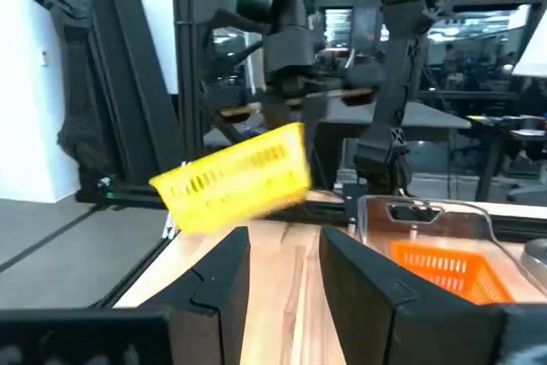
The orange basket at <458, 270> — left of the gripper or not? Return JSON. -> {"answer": false}
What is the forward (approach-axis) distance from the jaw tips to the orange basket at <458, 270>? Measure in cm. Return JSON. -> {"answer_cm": 27.4}
